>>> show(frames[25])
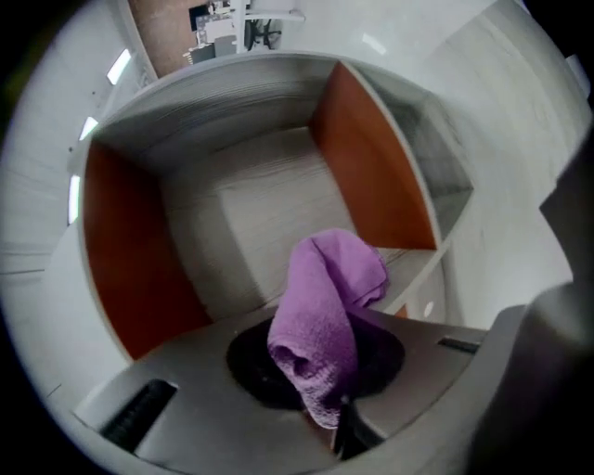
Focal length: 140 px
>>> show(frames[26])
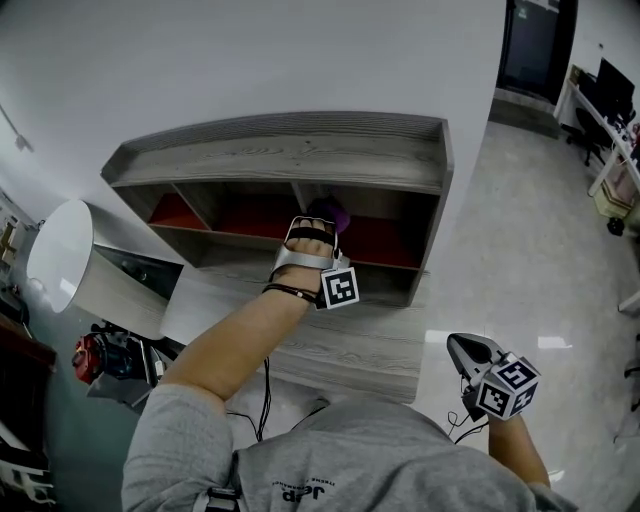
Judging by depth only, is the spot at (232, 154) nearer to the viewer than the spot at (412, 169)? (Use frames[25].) Nope
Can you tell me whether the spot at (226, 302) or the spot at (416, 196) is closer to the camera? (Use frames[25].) The spot at (416, 196)
